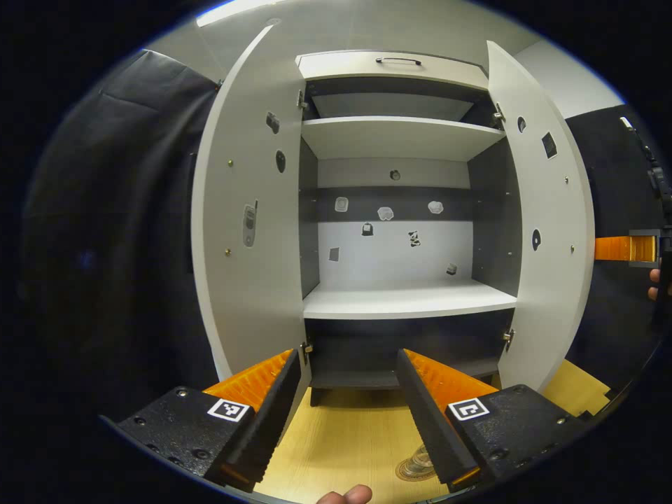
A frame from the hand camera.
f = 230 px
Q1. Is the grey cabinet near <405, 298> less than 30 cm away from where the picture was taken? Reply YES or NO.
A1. NO

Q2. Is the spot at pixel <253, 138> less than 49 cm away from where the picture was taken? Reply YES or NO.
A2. YES

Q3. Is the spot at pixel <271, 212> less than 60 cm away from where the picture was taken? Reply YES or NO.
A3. YES

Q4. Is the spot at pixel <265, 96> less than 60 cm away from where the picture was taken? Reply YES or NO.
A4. YES

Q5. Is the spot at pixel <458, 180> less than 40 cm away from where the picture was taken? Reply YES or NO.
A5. NO

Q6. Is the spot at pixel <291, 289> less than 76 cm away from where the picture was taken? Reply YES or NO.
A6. YES

